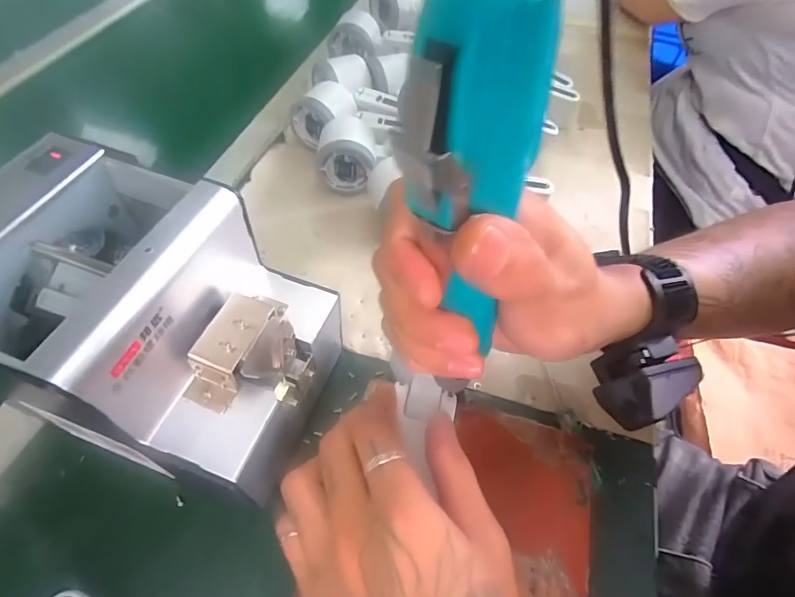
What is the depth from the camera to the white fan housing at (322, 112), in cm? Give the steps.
Edges: (296, 135), (345, 88)
Real span parallel to the image plane ≈ 7.2 cm
Span in pixels = √((345 − 296)² + (135 − 88)²) = 68 px
Focal length ≈ 440 px
Distance = focal length × real span / span in pixels = 440 × 7.2 / 68 = 46.6 cm
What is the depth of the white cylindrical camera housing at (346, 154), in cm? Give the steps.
Edges: (346, 114), (346, 193)
Real span parallel to the image plane ≈ 7.9 cm
Span in pixels = 193 − 114 = 79 px
Distance = focal length × real span / span in pixels = 440 × 7.9 / 79 = 44.0 cm
